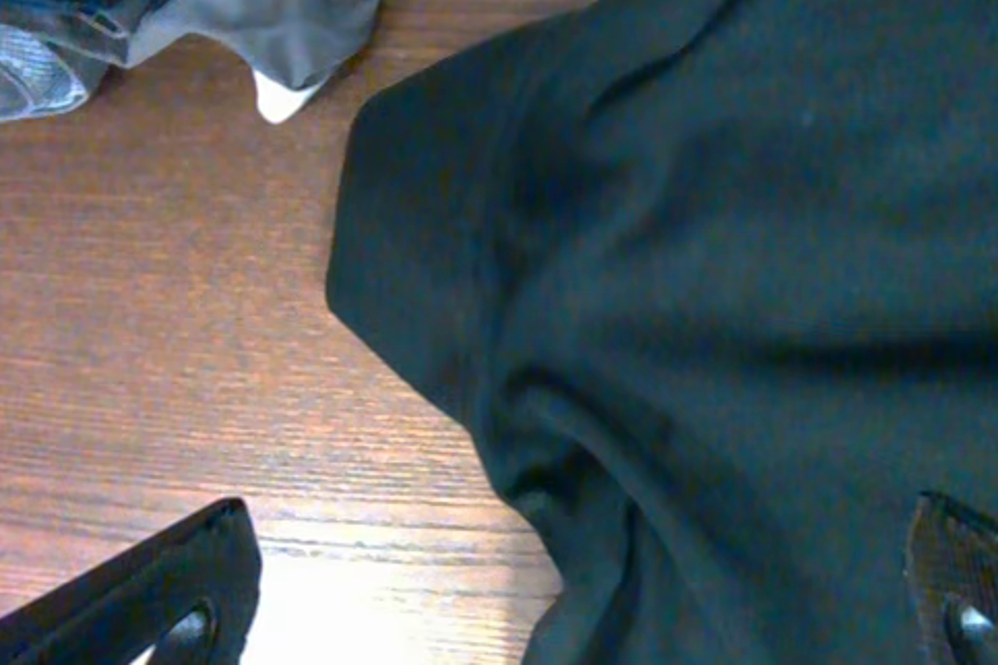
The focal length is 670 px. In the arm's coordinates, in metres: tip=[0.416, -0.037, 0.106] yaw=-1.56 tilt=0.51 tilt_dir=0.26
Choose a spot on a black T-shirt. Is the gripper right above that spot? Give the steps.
Black T-shirt: pixel (788, 250)
Going straight down, the gripper lands at: (634, 419)
Offset right in the image ≈ 0.047 m
Offset up in the image ≈ 0.053 m
Image right, in the arm's axes = (cos(yaw), sin(yaw)) = (cos(-1.56), sin(-1.56)) = (0.011, -1.000)
Image up, in the arm's axes = (-sin(yaw), cos(yaw)) = (1.000, 0.011)
Move = offset right × image right + offset up × image up = 0.047 × (0.011, -1.000) + 0.053 × (1.000, 0.011) = (0.054, -0.046) m
Target = tip + move = (0.416, -0.037) + (0.054, -0.046) = (0.470, -0.083) m
Length of the move = √(0.054² + (-0.046)²) = 0.071 m
Lined up (within 0.02 m)? 0.071 ≥ 0.02, so no
